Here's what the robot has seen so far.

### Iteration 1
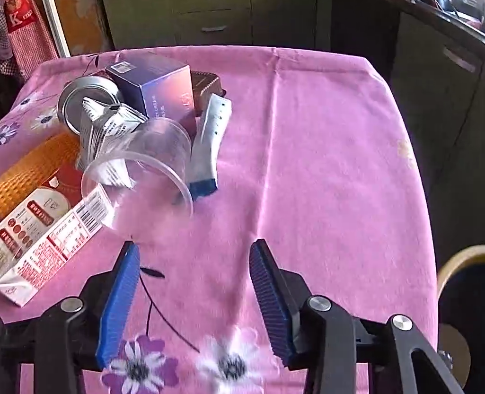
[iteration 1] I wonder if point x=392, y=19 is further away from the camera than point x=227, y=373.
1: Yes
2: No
1
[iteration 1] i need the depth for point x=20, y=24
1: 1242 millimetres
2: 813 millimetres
2

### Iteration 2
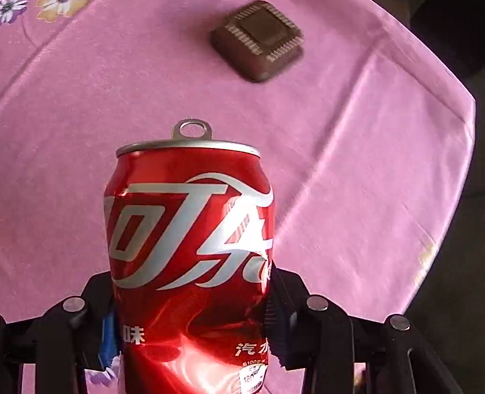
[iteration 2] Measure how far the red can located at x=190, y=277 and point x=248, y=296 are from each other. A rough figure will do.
20 millimetres

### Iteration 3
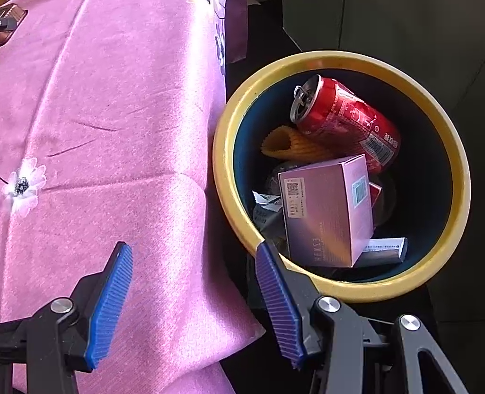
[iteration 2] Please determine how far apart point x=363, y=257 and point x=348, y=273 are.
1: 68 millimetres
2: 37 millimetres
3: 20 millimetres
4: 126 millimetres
3
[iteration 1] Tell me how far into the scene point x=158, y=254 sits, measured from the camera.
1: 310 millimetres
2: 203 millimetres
2
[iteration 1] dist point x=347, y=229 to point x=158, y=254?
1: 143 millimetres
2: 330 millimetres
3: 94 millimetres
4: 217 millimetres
1
